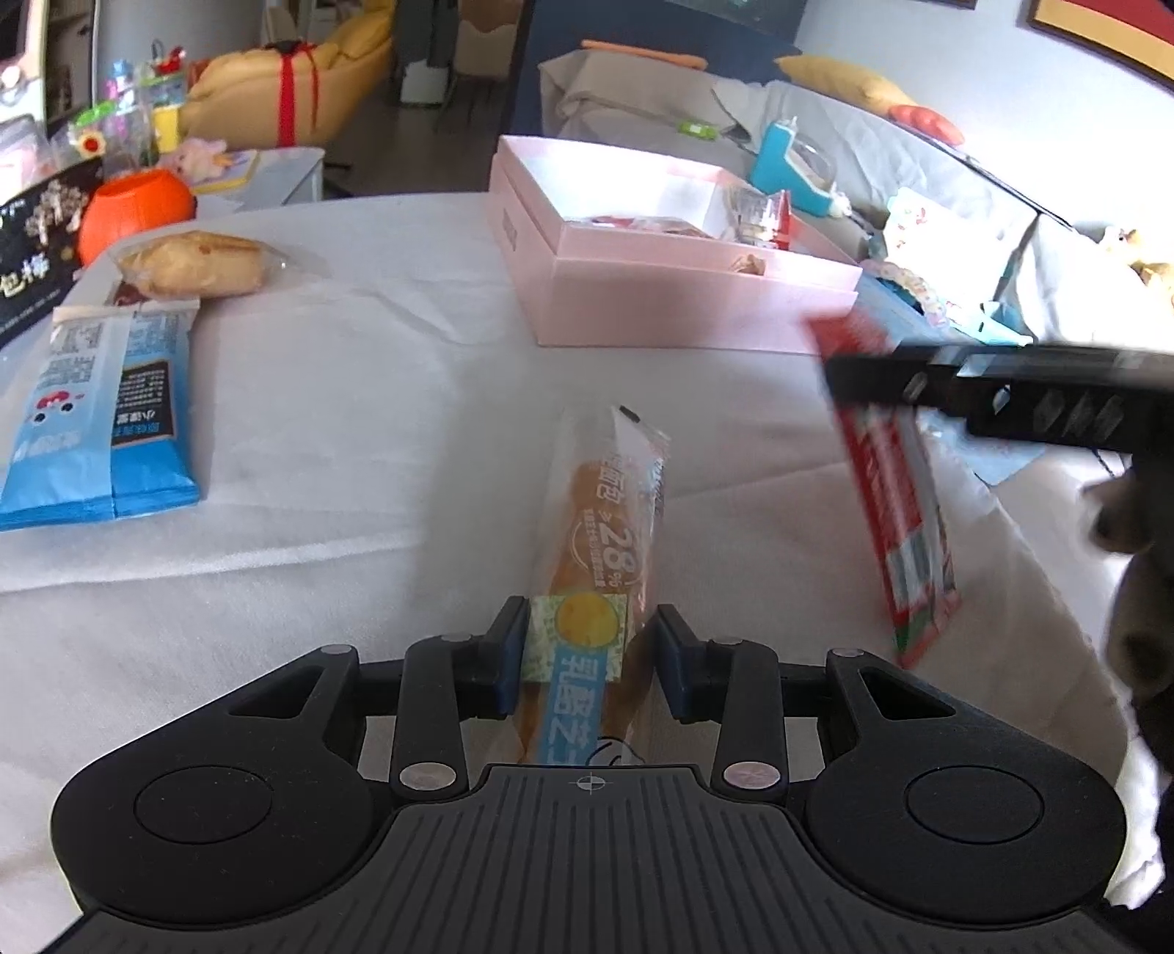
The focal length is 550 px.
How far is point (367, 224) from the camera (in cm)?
34.0
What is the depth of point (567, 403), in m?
0.242
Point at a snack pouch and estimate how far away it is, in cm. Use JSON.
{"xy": [588, 654], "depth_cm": 12.2}
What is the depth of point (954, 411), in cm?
11.5
